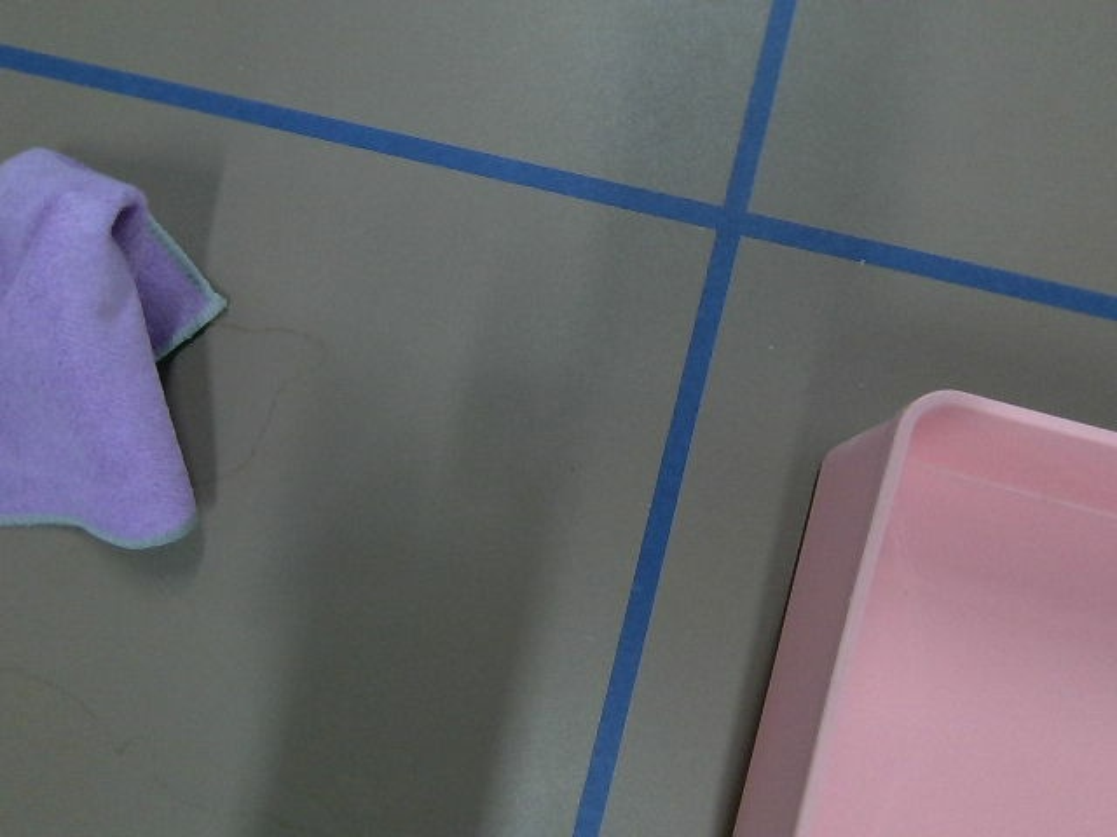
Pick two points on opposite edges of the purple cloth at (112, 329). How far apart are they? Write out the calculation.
Real size ≈ 13.5 cm
Opposite edges: (112, 180), (112, 541)
Apparent size = 541 − 180 = 361 px
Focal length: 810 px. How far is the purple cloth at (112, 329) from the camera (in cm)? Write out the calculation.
Depth = focal length × real size / apparent size = 810 × 13.5 / 361 = 30.3 cm
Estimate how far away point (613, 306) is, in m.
0.34
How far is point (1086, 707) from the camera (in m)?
0.31
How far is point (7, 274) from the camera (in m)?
0.30
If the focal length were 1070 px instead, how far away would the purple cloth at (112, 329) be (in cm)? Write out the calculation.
Depth = focal length × real size / apparent size = 1070 × 13.5 / 361 = 40.0 cm
